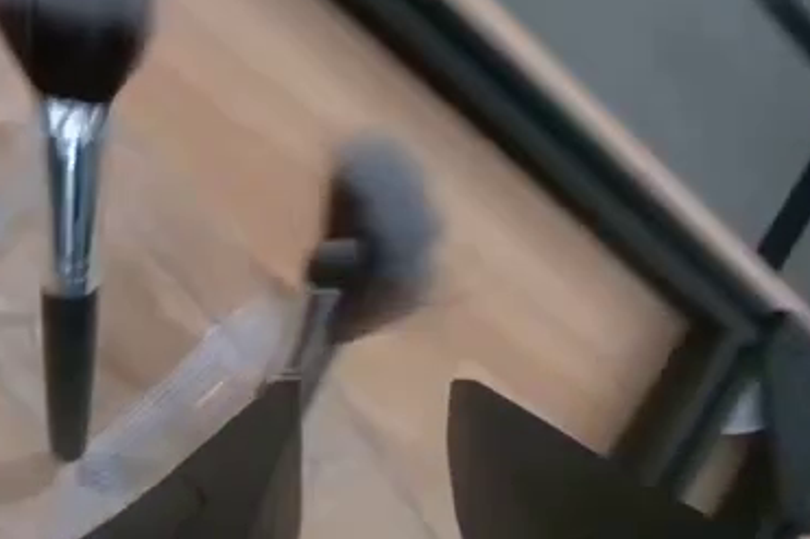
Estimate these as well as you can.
shift to point the fingers at the silver ferrule seen at [73, 118] (inches) = left: 2, then up: 2
fingertip plane to the brush handle seen at [68, 310] (inches) = 2
left or right from the gripper to the brush handle seen at [68, 310] = left
